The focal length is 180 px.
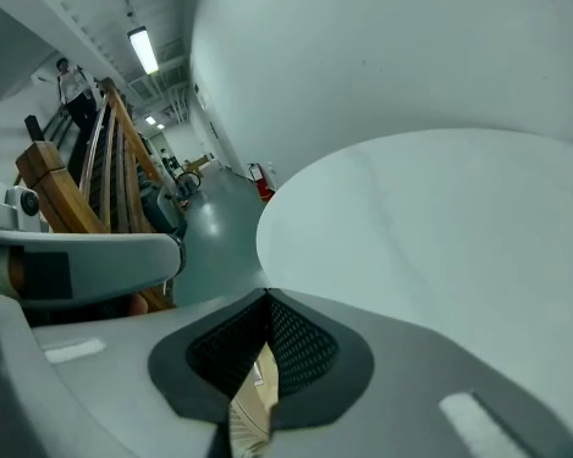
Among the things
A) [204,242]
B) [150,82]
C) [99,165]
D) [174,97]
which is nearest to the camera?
[99,165]

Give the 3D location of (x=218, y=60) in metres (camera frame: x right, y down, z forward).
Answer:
(-0.611, -1.530, 1.199)

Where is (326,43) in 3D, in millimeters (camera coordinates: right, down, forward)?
(166, -664, 469)

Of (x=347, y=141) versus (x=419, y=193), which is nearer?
(x=419, y=193)

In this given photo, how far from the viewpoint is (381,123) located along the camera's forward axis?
54.9 cm

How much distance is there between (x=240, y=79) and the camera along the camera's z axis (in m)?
1.14

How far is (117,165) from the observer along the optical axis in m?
1.18

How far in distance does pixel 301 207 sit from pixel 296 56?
0.78 metres

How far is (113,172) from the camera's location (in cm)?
114.2

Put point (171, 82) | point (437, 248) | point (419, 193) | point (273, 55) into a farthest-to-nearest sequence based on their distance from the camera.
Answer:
point (171, 82)
point (273, 55)
point (419, 193)
point (437, 248)

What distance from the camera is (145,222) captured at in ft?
4.89

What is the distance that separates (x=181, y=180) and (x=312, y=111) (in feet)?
10.71

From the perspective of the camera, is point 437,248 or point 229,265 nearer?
point 437,248

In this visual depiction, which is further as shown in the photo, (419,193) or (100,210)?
(100,210)

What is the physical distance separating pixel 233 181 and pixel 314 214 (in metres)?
3.00

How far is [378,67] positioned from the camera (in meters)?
0.41

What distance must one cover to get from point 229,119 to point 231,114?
0.581 feet

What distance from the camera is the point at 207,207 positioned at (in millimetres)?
2553

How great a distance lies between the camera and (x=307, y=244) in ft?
0.82

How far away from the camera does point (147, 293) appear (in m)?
0.81

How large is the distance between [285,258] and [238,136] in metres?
2.12

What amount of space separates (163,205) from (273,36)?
6.298 feet

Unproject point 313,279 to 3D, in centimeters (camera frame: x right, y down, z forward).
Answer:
(2.9, 5.5, 20.3)
